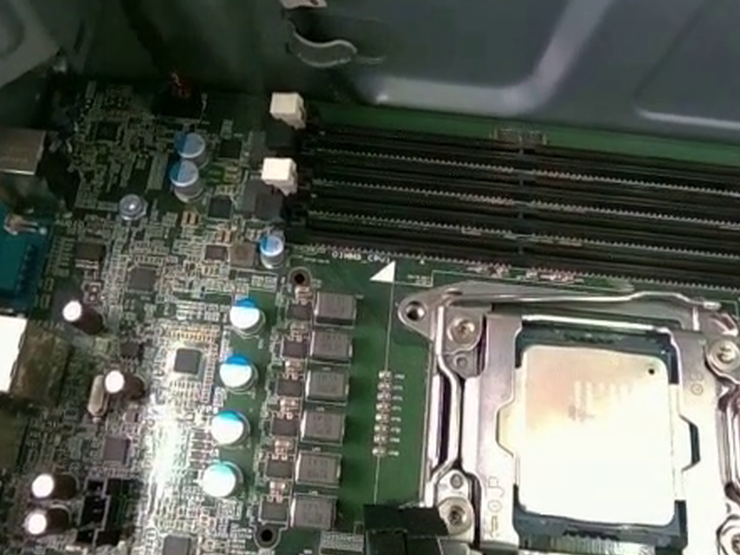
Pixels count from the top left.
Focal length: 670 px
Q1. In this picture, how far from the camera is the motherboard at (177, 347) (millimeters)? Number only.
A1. 175

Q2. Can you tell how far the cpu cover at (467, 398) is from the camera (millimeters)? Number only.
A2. 170

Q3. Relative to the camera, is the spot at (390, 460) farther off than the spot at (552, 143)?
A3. no

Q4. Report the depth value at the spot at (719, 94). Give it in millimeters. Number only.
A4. 185

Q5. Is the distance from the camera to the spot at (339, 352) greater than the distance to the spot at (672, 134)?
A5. no

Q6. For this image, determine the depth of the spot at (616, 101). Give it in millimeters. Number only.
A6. 190

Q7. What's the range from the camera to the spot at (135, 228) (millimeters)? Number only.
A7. 184

